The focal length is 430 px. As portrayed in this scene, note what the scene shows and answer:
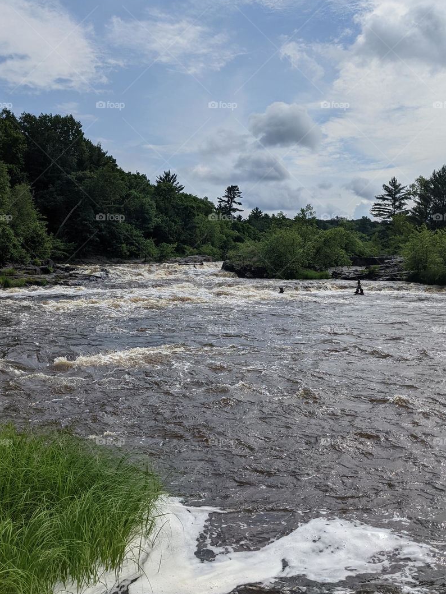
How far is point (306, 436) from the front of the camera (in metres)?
5.89

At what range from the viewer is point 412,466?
5057 millimetres

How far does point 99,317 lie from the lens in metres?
15.7

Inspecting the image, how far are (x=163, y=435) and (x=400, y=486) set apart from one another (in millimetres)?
3005

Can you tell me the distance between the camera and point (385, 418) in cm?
647

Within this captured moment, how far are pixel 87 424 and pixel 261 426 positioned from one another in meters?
2.51

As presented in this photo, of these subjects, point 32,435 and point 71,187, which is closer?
point 32,435

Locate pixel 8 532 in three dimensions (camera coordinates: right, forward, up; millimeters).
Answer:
(-1512, 2985, -1659)

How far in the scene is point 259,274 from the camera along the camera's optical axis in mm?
37941

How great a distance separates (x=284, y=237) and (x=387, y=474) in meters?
35.1

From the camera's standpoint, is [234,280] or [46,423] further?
[234,280]

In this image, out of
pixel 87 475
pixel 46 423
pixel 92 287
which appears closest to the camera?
pixel 87 475

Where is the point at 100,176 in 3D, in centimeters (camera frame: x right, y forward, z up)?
(-1485, 5180, 1459)

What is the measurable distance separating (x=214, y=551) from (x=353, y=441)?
2777 mm

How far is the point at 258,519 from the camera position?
4.07 meters

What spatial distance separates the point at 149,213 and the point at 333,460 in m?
57.1

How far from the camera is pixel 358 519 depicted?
4040 mm

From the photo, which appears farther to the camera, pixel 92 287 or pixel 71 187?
pixel 71 187

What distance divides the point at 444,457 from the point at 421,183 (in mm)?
79262

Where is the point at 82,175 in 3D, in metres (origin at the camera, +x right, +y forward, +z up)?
(-17.19, 52.24, 14.87)

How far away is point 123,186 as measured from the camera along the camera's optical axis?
54267 mm

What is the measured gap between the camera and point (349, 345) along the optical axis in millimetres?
11406

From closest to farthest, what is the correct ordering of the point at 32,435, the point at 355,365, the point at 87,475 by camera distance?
the point at 87,475
the point at 32,435
the point at 355,365
